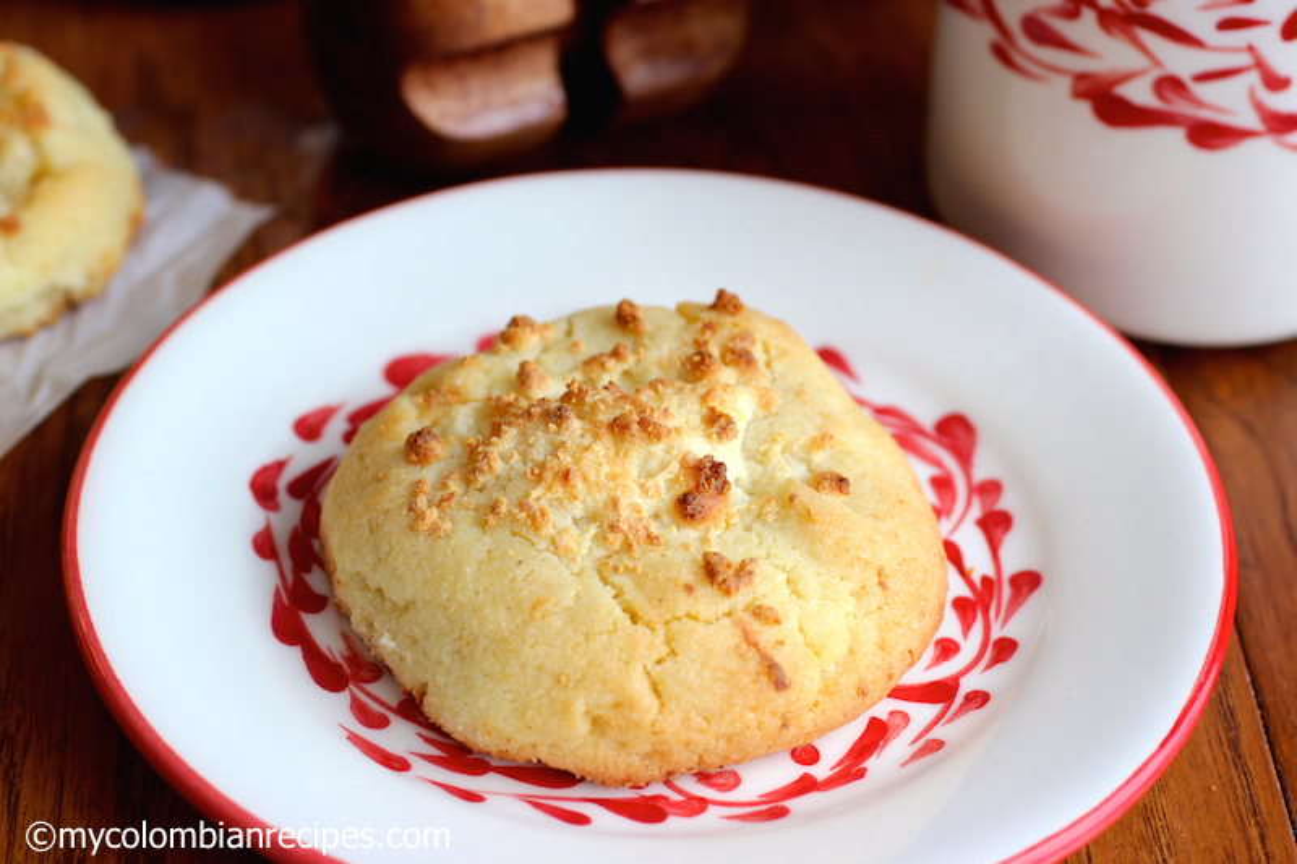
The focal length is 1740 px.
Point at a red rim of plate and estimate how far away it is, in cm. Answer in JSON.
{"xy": [242, 817], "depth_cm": 26.0}
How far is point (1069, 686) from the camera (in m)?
0.290
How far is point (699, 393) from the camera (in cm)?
31.0
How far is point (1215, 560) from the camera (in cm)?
30.0
